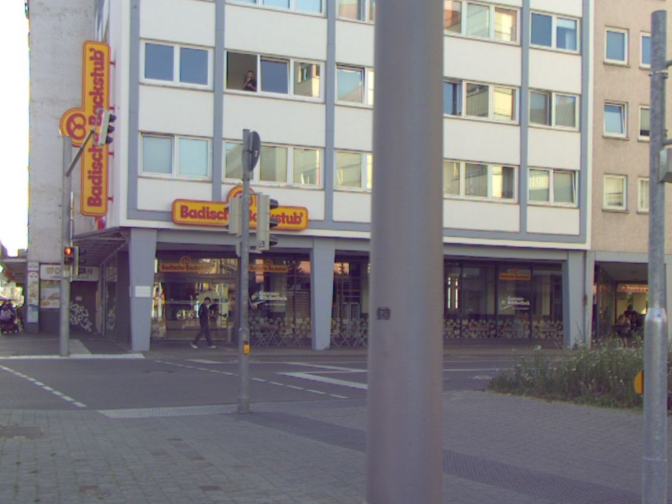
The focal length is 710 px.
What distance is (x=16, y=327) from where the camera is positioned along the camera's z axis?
32.9 m

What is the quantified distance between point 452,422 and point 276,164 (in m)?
14.9

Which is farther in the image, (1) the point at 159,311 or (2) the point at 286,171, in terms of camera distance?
(1) the point at 159,311

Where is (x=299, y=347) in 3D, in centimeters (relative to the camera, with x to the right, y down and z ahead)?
(-124, 299, 2289)

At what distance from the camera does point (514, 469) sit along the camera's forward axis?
761cm

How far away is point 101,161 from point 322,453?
1775 centimetres

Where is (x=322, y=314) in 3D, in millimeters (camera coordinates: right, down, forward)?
(-502, 2053, 24348)

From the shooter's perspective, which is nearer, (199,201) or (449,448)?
(449,448)

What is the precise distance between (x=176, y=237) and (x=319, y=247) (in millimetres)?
4917

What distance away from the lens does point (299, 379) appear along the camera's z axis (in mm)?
15171

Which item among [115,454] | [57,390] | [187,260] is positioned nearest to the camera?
[115,454]

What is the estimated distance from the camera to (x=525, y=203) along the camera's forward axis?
27.4 meters

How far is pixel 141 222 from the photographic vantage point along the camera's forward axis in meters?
21.6

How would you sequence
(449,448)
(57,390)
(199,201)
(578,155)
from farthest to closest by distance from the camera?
(578,155) → (199,201) → (57,390) → (449,448)

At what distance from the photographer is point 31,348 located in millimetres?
22013

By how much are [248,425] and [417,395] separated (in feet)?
20.6

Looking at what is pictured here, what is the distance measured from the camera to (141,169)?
21997 millimetres

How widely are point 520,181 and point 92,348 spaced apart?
16462 millimetres

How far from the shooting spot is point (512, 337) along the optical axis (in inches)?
1121

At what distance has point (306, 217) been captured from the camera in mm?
23791

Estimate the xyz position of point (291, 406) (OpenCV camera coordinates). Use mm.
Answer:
(-772, 2552, 12009)

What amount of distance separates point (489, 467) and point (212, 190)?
643 inches

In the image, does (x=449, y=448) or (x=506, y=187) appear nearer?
(x=449, y=448)
